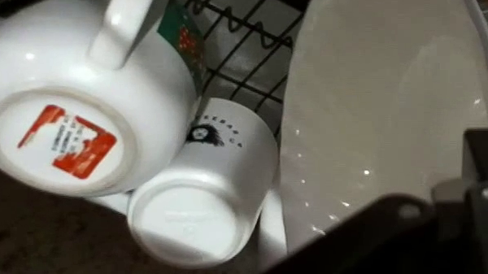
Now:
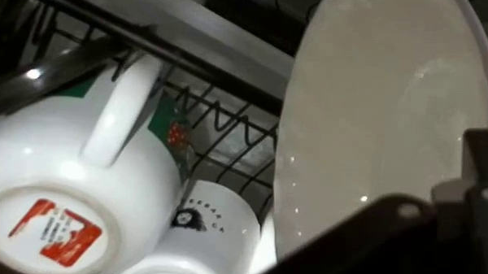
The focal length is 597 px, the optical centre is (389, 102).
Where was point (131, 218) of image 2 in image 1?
[146, 126]
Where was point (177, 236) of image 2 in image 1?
[194, 150]
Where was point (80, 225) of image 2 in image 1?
[93, 133]
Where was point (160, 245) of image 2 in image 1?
[177, 159]
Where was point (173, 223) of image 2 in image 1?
[189, 138]
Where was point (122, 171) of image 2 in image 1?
[133, 75]
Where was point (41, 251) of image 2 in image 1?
[54, 163]
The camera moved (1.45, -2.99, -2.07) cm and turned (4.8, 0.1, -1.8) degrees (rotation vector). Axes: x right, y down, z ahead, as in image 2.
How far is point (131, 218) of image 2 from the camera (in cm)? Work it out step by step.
Same point in image 1: (146, 126)
Lens distortion: small
With the camera's turn undone = (146, 126) rotated by (-4.8, -0.1, 1.8) degrees = (142, 169)
Disparity in y = 169 - 218 = -49 px
Pixels from centre = 169 - 102 = 67 px
Depth = (focal length · move down - pixels from centre · move ahead) / disparity = (597 · (-2.99) - 67 · (-2.07)) / (-49) = (-1785.03 - (-138.69)) / (-49) = -1646.34 / (-49) = 33.6 cm
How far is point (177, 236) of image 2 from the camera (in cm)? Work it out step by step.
Same point in image 1: (194, 150)
Lens distortion: small
With the camera's turn undone = (194, 150) rotated by (-4.8, -0.1, 1.8) degrees = (189, 195)
Disparity in y = 195 - 236 = -41 px
Pixels from centre = 195 - 102 = 93 px
Depth = (focal length · move down - pixels from centre · move ahead) / disparity = (597 · (-2.99) - 93 · (-2.07)) / (-41) = (-1785.03 - (-192.51)) / (-41) = -1592.52 / (-41) = 38.8 cm
